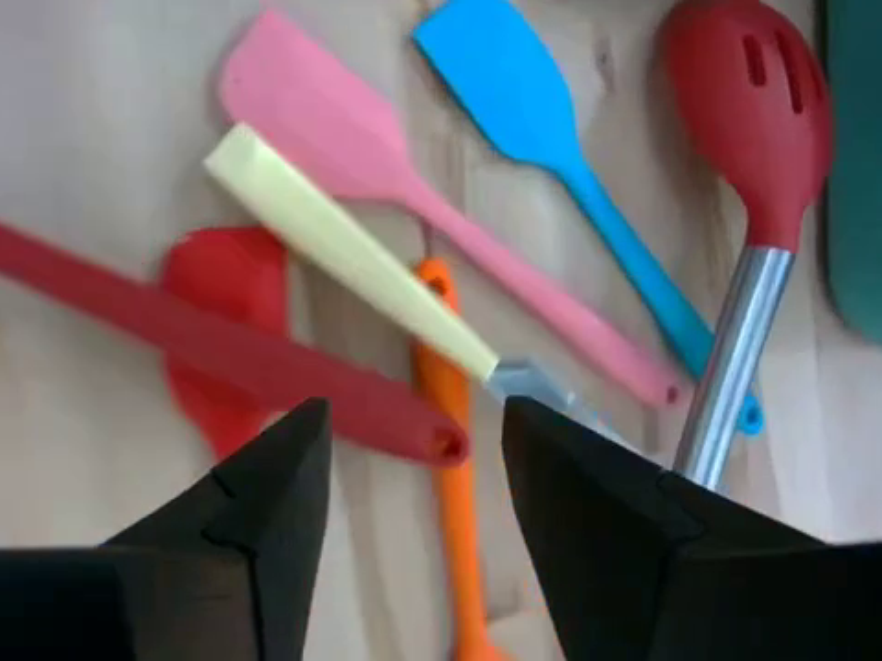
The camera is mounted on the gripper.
Q: If a horizontal line sweeps down the photo from its top edge, which would it touch first, the blue spatula @ x=480, y=44 or the pale yellow handle?
A: the blue spatula
Q: Looking from the camera, where would a wedge on the blue spatula @ x=480, y=44 stop it from drifting sideways into the pale yellow handle, right or left?
A: left
Q: If you rotated this photo by 180 degrees, would the pale yellow handle be the higher of the two, compared with the blue spatula @ x=480, y=44?
A: yes
Q: To crop the pale yellow handle out of this picture while leaving the blue spatula @ x=480, y=44 in, which edge, left or right, should the crop come from?
A: left
